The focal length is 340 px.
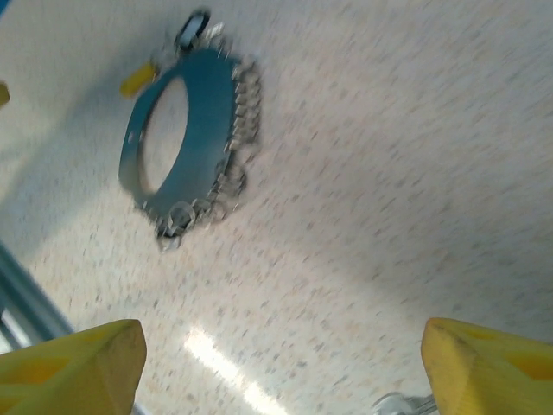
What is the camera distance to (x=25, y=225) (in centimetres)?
34.6

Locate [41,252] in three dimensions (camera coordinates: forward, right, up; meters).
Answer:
(0.327, -0.231, -0.040)

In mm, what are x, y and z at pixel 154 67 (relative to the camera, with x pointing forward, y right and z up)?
(331, -122, 142)

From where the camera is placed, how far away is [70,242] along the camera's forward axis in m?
0.315

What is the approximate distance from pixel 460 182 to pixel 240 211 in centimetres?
15.0

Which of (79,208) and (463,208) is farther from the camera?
(79,208)

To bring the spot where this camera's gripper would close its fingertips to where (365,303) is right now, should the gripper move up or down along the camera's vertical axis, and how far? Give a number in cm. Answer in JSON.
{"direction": "down", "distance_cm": 2.2}

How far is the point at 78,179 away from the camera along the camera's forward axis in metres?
0.334

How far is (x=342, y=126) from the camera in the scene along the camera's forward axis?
0.243 m

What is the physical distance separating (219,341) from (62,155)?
0.267 m

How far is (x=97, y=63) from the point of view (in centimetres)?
37.3

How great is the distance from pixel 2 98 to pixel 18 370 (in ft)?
0.942

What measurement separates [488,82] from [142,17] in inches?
13.56

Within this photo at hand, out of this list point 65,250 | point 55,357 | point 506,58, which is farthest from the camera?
point 65,250

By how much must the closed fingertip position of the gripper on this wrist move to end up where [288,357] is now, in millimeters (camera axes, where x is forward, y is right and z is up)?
(122, 5, -59)

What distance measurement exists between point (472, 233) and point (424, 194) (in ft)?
0.114

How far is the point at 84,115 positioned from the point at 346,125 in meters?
0.283

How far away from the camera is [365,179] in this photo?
0.745 ft

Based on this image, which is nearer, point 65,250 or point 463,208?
point 463,208

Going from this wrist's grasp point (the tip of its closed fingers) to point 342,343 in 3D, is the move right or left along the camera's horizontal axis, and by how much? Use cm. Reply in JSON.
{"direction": "right", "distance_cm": 3.8}

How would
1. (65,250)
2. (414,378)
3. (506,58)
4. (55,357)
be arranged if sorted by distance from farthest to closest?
(65,250)
(506,58)
(414,378)
(55,357)

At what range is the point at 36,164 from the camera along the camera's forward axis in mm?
366

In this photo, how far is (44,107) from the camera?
389mm

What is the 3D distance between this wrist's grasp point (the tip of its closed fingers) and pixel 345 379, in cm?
13.1

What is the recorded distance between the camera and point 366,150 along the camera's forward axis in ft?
0.761

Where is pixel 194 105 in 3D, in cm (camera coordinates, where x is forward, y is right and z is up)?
(29.6, -7.3, 9.3)
